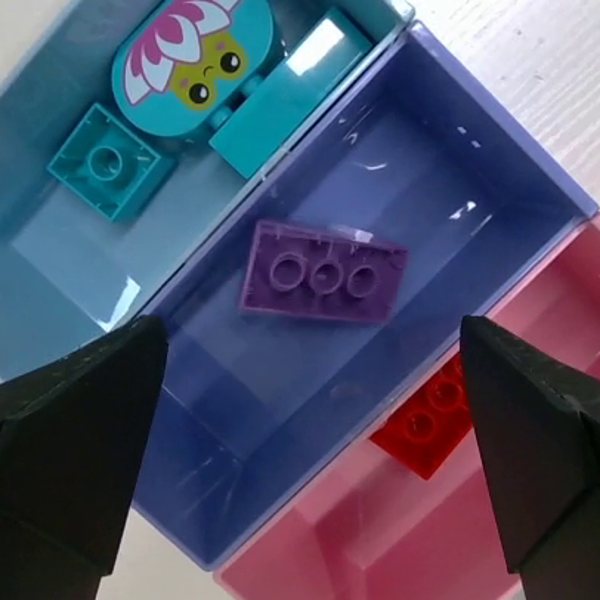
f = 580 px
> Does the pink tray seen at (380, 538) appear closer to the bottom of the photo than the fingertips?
Yes.
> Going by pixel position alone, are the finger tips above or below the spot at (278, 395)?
Above.
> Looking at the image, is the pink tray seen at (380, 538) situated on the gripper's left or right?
Right.
